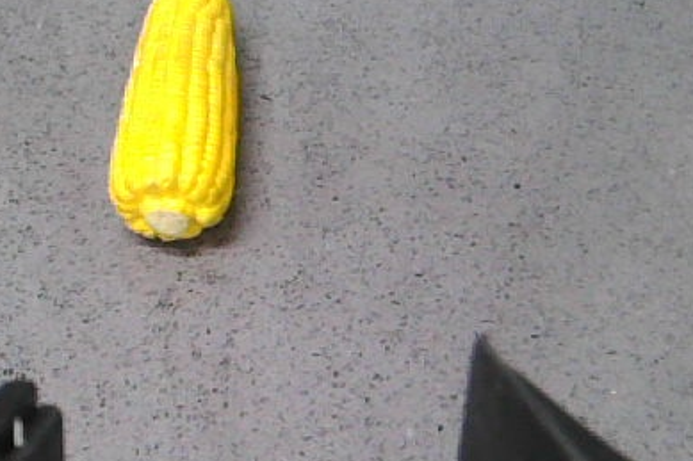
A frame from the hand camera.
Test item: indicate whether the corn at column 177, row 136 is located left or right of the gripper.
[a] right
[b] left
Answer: b
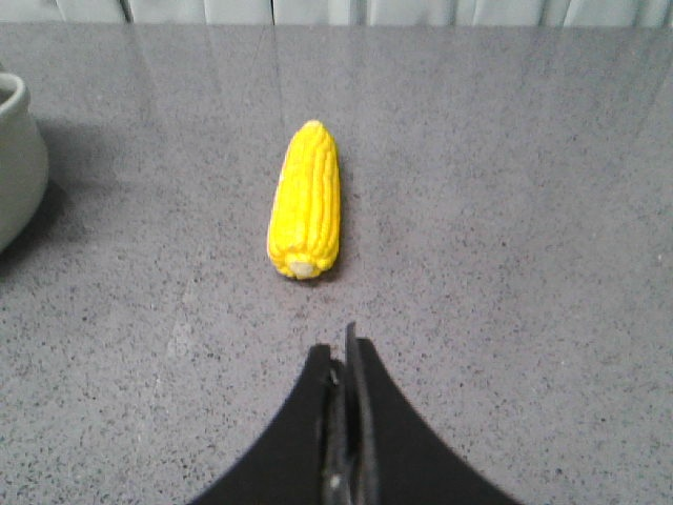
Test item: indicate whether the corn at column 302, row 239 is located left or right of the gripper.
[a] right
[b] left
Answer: b
